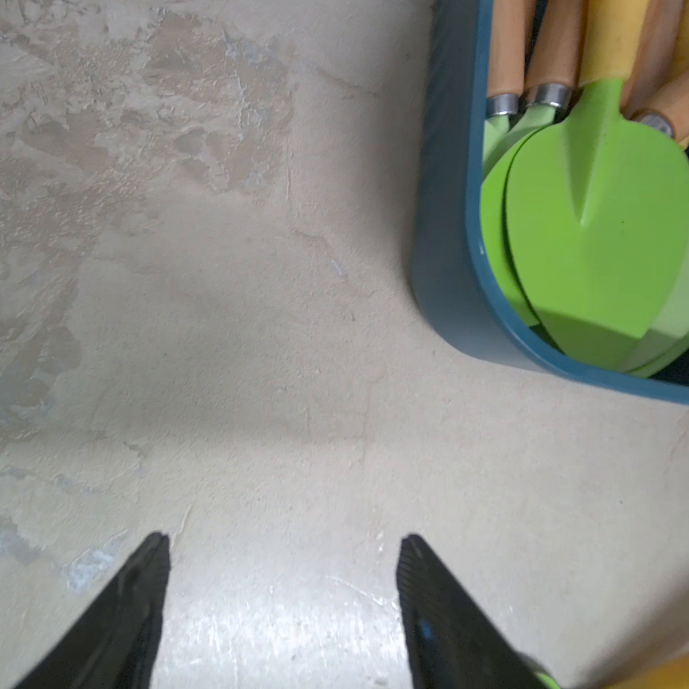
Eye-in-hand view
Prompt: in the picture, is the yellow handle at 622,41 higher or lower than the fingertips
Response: Higher.

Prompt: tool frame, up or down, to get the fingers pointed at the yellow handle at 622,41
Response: Up.

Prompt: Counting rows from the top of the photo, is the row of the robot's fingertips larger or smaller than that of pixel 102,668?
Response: Smaller.

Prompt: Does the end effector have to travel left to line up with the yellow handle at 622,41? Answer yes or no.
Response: No.

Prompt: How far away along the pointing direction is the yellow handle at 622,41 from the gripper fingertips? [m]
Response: 0.125 m.

